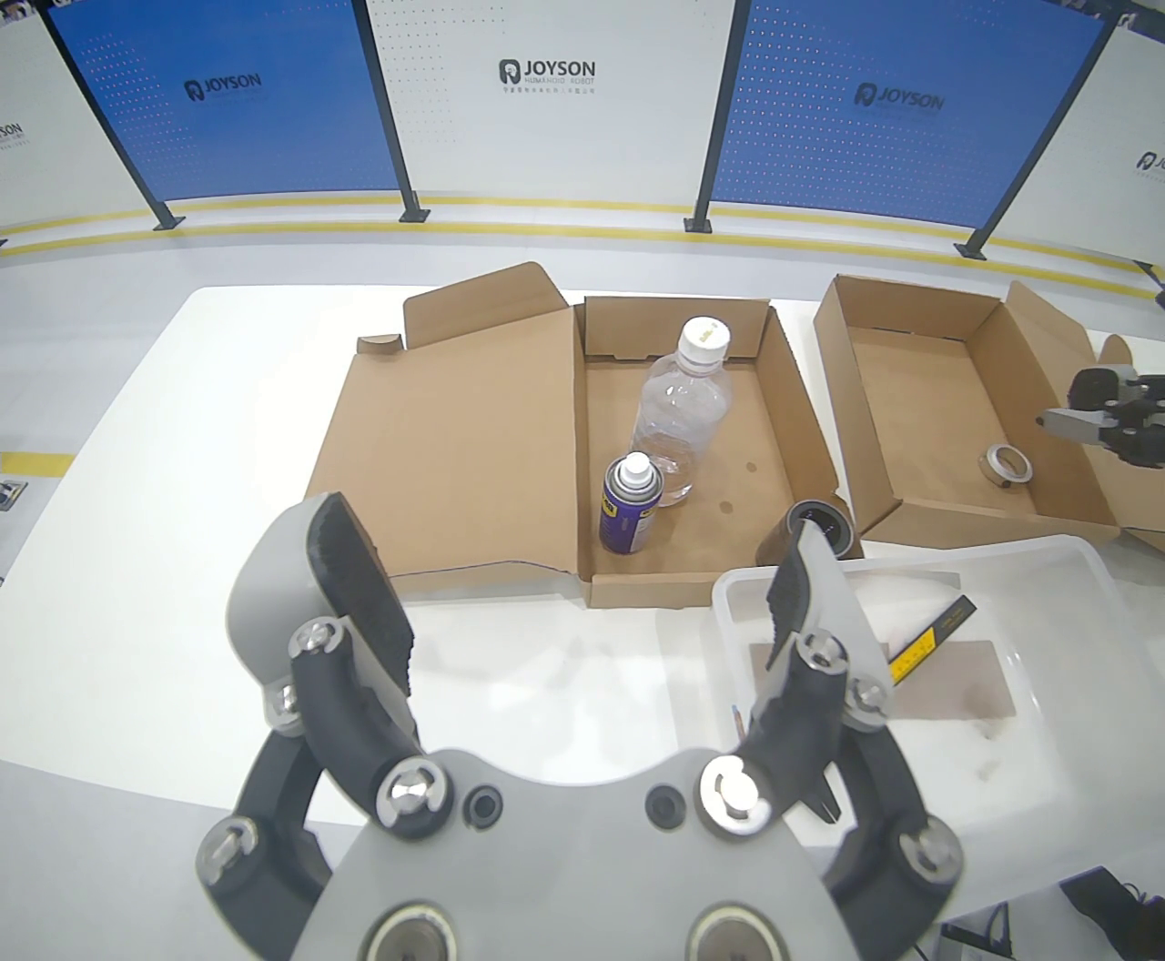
A grasp on the purple spray can @ x=625, y=509 requires a jaw opening of about 4.2 cm.
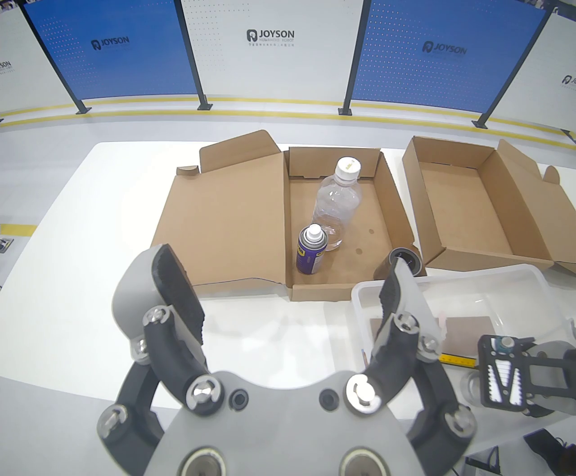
A grasp on the blue spray can @ x=310, y=247 requires a jaw opening of about 4.1 cm.
